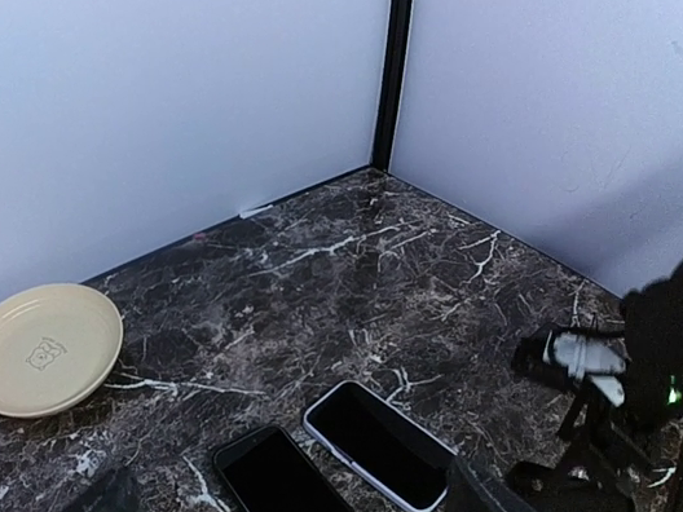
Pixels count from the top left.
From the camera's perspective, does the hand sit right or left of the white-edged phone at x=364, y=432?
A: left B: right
A: left
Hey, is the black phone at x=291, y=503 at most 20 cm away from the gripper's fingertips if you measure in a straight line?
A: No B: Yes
A: No
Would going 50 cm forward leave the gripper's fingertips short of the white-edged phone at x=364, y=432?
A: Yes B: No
B: No
